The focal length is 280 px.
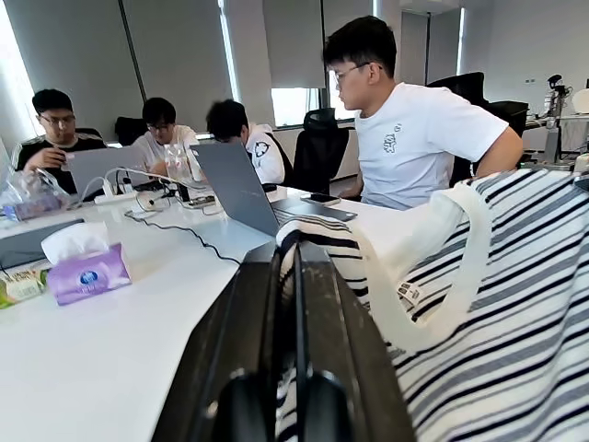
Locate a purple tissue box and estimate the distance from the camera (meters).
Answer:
[87, 274], 0.479 meters

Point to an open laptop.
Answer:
(240,188)

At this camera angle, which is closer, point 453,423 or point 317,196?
point 453,423

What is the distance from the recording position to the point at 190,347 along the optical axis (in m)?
0.059

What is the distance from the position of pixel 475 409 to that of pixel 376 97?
36.95 inches

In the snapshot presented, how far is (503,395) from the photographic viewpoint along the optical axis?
0.531 feet

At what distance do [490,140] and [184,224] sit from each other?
890mm

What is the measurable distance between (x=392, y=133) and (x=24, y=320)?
1.009m

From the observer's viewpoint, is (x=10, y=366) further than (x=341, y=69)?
No

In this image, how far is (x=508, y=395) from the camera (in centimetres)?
16.2

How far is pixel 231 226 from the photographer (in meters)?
0.769

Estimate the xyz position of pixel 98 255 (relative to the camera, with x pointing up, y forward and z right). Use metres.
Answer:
(-0.035, 0.496, -0.350)

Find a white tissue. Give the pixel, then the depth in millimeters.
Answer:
(76,241), 507 millimeters

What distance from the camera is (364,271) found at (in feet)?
0.363

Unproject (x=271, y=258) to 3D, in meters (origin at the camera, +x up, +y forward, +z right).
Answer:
(-0.006, 0.078, -0.007)

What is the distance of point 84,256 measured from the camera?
0.493m

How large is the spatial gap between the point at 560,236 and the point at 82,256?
627mm

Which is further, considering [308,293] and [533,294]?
[533,294]

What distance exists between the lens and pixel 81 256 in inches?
19.42

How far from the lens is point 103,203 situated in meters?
1.146

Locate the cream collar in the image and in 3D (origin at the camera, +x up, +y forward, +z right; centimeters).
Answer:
[464,266], at (-1.6, 15.1, 9.1)

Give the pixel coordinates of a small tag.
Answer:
(407, 293)
